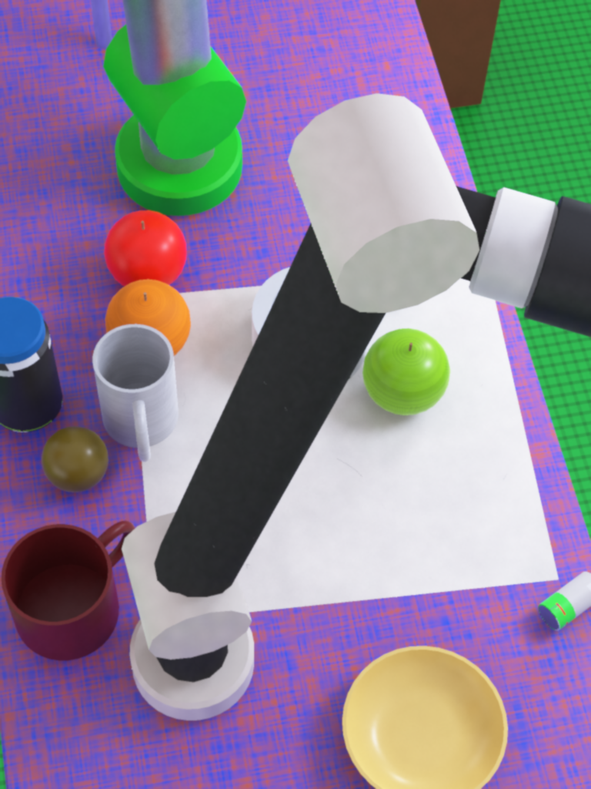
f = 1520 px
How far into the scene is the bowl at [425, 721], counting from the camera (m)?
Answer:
Approx. 1.218 meters.
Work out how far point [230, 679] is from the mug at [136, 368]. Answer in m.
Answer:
Approx. 0.304 meters.
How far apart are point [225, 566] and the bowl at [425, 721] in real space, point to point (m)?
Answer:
Approx. 0.283 meters.
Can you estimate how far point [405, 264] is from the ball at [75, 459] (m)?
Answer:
Approx. 0.585 meters.
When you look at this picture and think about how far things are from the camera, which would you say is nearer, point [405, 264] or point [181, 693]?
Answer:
Point [405, 264].
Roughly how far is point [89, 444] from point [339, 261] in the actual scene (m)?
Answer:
Approx. 0.585 meters.
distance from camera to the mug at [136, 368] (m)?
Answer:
Approx. 1.352 meters.
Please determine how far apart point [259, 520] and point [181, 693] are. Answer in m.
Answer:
Approx. 0.265 meters.
